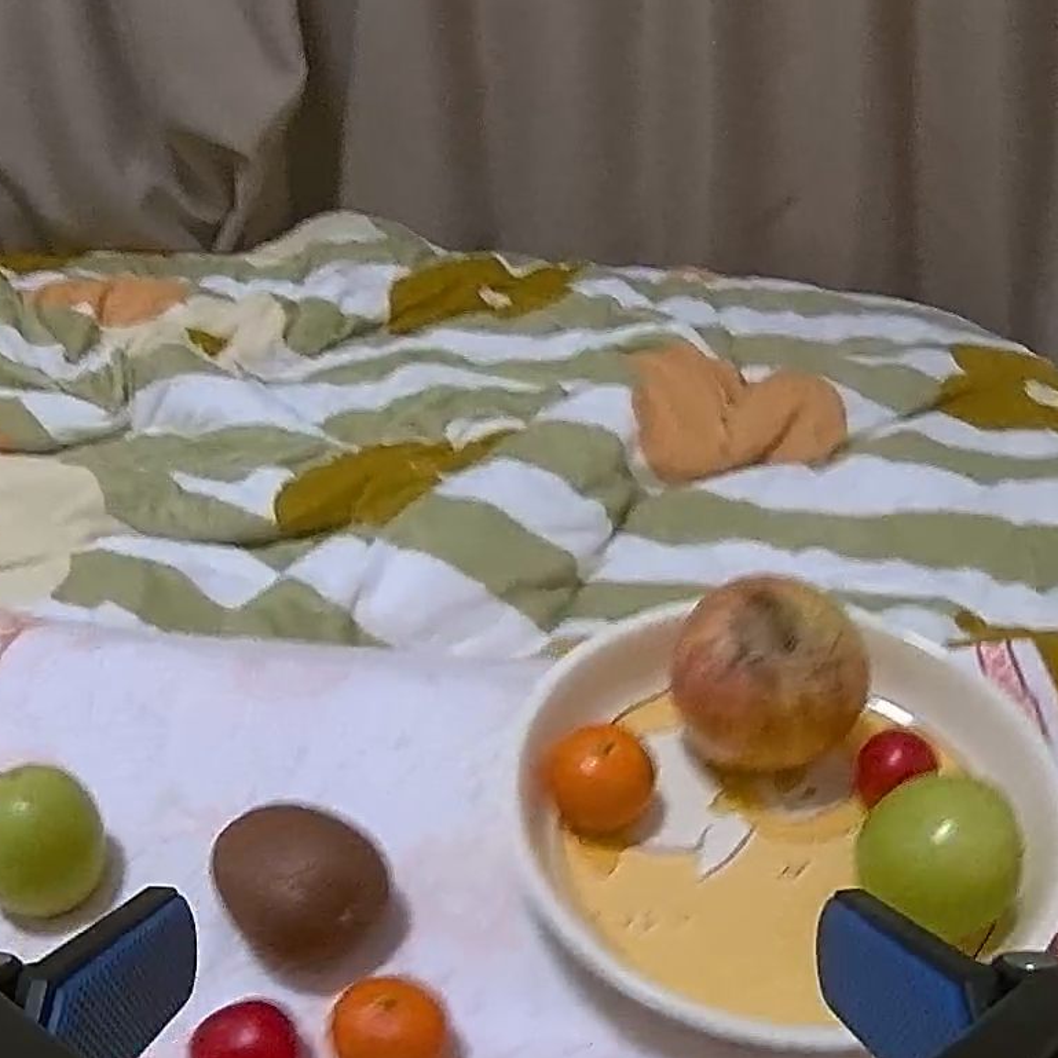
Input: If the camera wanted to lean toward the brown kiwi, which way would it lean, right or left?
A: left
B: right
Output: A
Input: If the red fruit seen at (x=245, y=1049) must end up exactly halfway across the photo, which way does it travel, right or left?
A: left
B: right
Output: B
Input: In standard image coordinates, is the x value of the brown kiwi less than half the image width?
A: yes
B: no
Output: A
